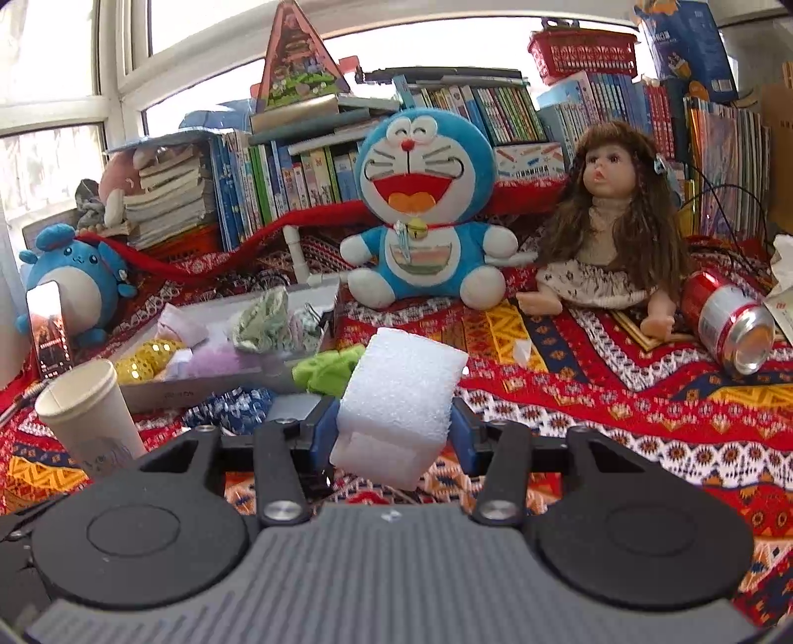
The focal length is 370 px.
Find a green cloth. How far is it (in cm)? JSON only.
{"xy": [326, 374], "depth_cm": 24.9}
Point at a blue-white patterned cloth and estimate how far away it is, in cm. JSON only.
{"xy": [238, 410], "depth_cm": 25.2}
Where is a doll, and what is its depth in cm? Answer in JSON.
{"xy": [612, 246], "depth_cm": 35.2}
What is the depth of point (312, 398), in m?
0.248
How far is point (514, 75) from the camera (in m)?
0.540
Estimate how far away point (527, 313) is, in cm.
38.0
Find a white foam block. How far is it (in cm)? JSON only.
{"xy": [392, 421], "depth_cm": 13.0}
